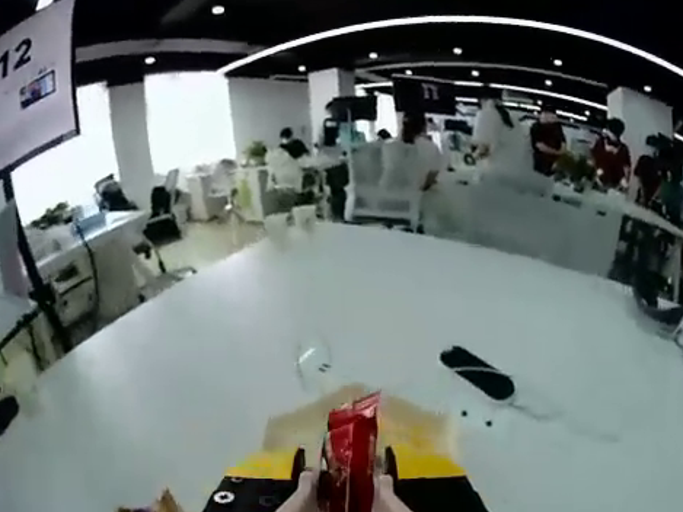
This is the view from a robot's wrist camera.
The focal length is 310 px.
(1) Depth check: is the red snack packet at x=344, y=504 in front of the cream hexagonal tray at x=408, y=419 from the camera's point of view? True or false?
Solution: true
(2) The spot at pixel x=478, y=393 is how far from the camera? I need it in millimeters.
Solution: 339 mm
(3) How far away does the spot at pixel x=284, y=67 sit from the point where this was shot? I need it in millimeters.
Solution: 5546 mm
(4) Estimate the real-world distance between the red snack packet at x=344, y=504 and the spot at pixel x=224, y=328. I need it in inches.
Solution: 18.7 in
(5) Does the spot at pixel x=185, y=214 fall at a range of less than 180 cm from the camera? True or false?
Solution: false
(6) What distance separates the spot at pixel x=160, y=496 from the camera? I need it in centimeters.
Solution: 19.8 cm
